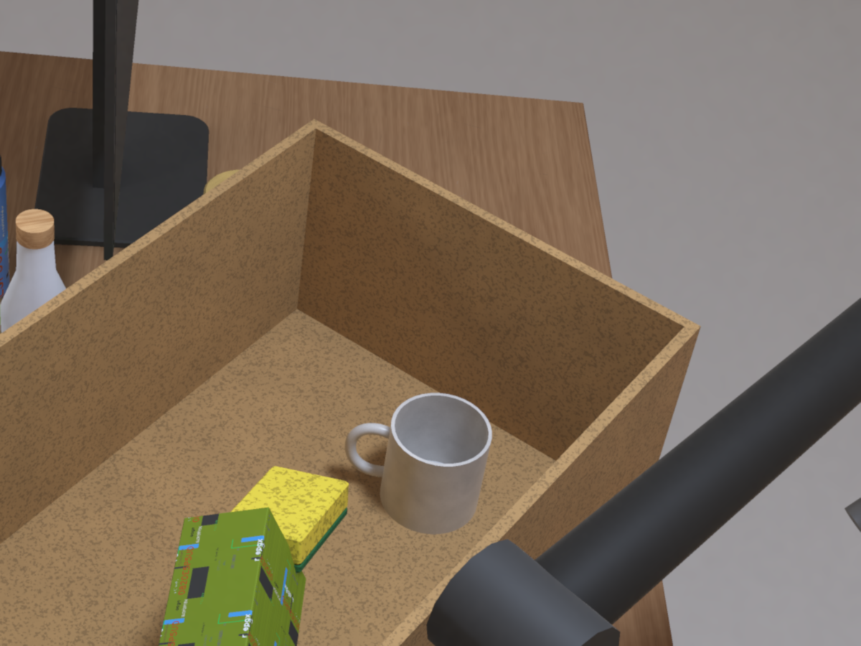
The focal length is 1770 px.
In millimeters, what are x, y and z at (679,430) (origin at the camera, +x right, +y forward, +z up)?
(425, 3023, -183)

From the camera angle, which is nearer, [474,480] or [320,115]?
[474,480]

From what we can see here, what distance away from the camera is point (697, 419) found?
3.049 meters

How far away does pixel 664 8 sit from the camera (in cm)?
403.7

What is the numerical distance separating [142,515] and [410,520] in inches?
9.00

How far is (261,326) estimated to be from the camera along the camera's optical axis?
167.1 centimetres

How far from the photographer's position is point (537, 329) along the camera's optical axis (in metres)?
1.539

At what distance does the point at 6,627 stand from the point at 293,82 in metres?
0.815

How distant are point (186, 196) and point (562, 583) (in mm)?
991

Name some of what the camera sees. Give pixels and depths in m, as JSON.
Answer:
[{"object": "mug", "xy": [422, 481], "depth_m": 1.485}]

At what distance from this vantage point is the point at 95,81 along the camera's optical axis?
171.6 centimetres

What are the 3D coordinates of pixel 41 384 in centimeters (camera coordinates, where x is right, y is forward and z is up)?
(-30.7, 139.3, -4.8)

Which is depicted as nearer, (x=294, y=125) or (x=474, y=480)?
(x=474, y=480)

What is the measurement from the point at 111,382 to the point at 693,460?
63.3cm

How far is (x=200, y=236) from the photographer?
1492 mm

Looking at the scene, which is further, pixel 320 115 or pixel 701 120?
pixel 701 120

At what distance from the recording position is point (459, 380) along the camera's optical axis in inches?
64.26

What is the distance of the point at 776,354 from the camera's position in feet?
10.500
